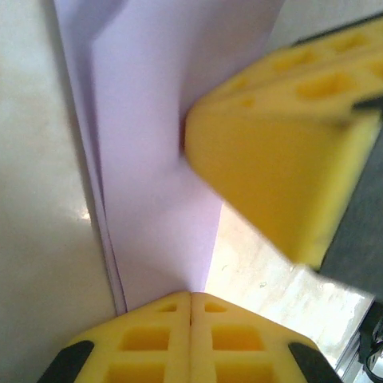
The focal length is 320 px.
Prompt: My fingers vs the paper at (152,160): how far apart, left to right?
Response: 0.3in left

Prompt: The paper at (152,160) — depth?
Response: around 2.9in

